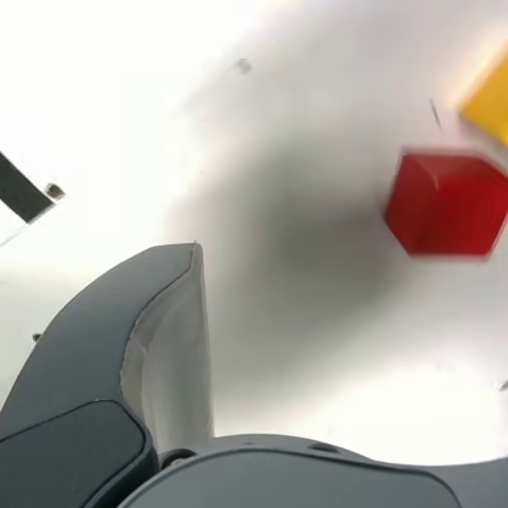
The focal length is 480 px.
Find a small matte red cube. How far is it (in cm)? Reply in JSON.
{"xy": [452, 199], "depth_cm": 21.1}
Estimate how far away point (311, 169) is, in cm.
24.2
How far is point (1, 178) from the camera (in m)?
0.239
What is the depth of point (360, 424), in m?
0.363
